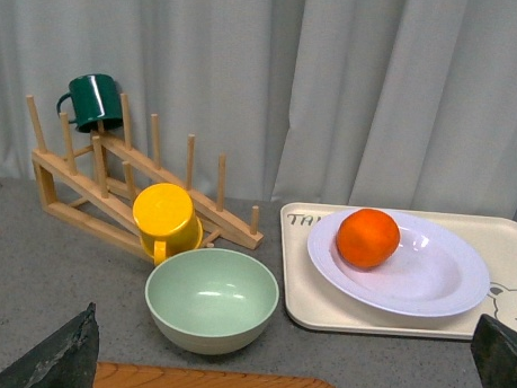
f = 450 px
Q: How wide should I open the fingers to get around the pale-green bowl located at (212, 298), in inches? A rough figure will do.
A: 5 inches wide.
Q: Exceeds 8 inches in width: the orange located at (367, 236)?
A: No
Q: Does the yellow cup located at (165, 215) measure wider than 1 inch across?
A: Yes
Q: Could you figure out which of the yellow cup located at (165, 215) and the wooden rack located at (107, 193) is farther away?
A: It would be the wooden rack.
